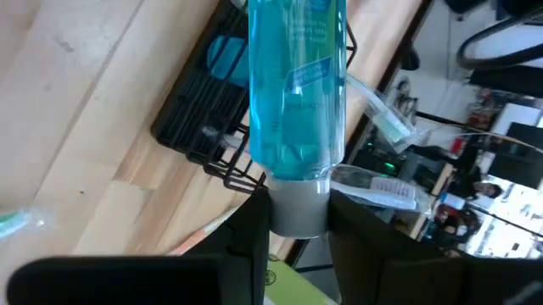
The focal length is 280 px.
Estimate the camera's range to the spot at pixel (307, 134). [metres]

0.087 m.

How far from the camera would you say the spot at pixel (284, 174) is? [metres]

0.090 m.

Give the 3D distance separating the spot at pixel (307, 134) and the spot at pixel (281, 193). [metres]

0.021 m.

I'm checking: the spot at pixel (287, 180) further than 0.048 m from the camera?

Yes.

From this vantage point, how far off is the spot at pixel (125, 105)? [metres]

0.210 m.

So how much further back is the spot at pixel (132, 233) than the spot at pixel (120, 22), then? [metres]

0.073 m.

